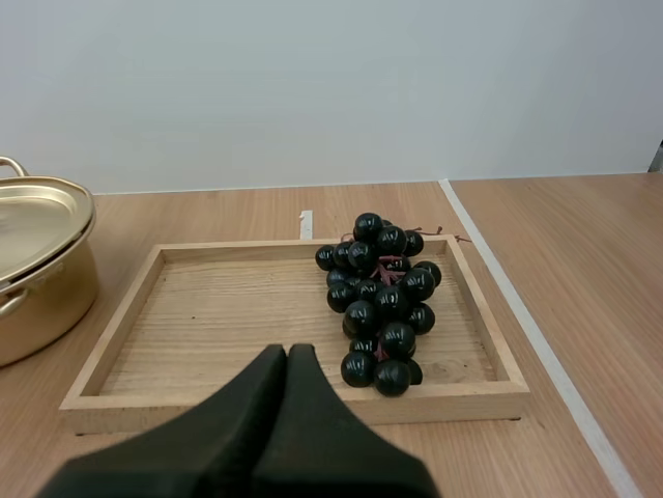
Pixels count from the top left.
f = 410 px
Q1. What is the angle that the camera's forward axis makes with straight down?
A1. 55 degrees

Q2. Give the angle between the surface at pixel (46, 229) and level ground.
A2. 5 degrees

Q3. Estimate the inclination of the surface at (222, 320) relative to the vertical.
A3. 90 degrees

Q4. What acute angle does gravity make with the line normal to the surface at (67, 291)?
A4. 80 degrees

